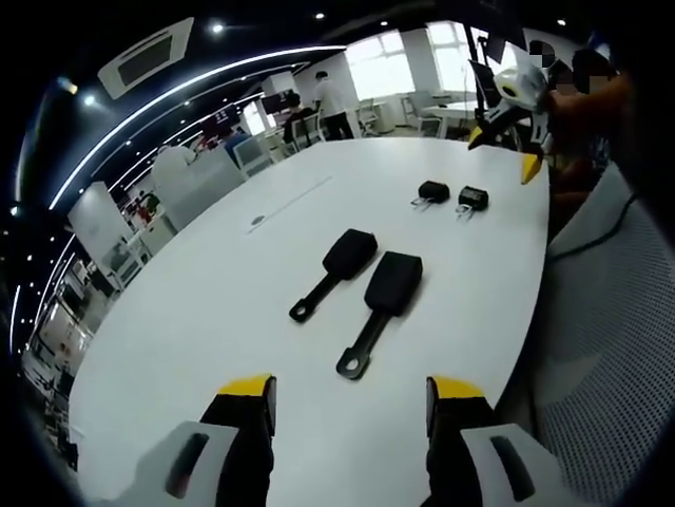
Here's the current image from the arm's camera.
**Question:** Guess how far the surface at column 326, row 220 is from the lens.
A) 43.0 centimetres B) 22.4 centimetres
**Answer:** A) 43.0 centimetres

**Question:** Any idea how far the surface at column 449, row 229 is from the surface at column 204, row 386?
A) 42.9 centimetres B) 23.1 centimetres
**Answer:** A) 42.9 centimetres

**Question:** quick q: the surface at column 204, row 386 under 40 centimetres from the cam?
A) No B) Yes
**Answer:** B) Yes

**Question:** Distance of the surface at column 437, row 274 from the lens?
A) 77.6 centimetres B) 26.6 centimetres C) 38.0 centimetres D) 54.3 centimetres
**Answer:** B) 26.6 centimetres

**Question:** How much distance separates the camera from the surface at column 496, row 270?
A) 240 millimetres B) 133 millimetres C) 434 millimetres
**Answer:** A) 240 millimetres

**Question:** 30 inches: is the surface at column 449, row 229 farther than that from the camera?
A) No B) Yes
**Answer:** A) No

